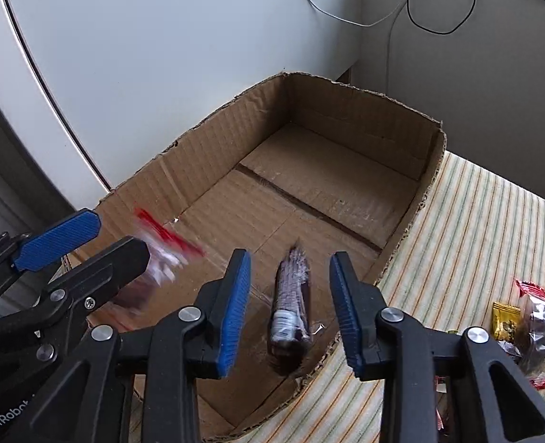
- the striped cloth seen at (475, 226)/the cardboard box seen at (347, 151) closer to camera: The striped cloth.
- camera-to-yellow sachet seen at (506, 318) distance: 6.1 inches.
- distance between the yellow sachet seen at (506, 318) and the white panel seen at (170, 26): 15.1 inches.
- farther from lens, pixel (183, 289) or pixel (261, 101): Pixel (261, 101).
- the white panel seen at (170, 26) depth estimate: 8.9 inches.
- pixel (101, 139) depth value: 9.1 inches.
